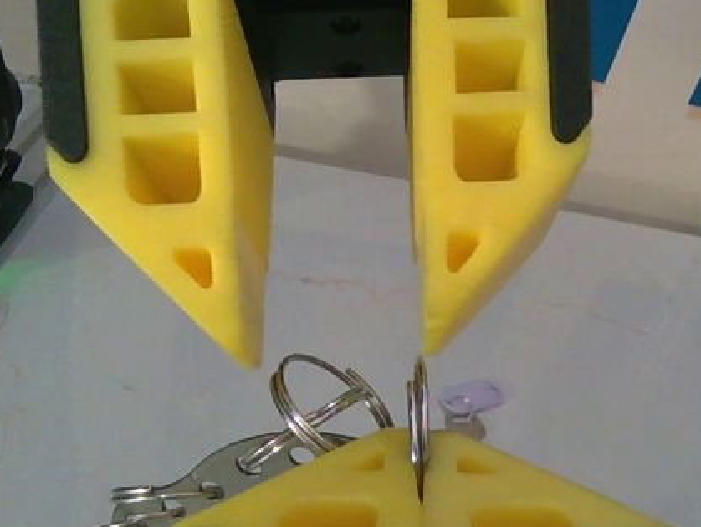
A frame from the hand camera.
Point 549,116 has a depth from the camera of nine centimetres.
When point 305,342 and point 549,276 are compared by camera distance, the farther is point 549,276.
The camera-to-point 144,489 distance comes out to thirty-three centimetres.
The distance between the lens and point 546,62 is nine centimetres.
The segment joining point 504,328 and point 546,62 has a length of forty-two centimetres.
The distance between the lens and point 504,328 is fifty centimetres.
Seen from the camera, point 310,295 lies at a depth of forty-eight centimetres.
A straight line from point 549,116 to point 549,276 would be fifty-one centimetres long.
